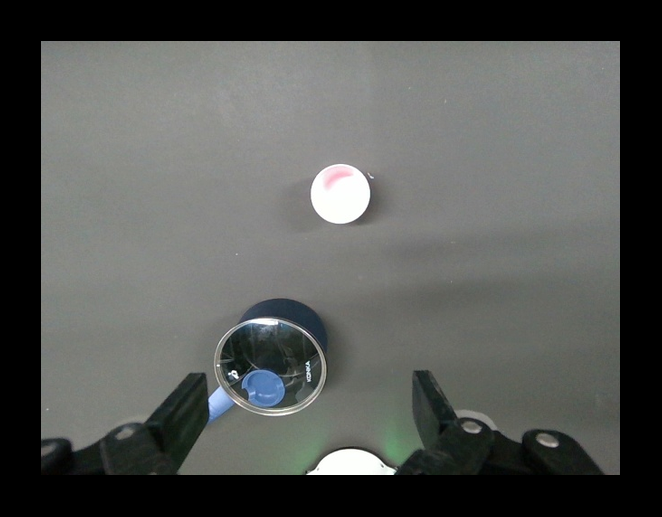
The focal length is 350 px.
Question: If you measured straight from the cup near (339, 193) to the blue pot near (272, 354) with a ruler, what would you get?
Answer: 10 in

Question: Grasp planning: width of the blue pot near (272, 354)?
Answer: 7 in

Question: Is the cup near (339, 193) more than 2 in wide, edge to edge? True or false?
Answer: true

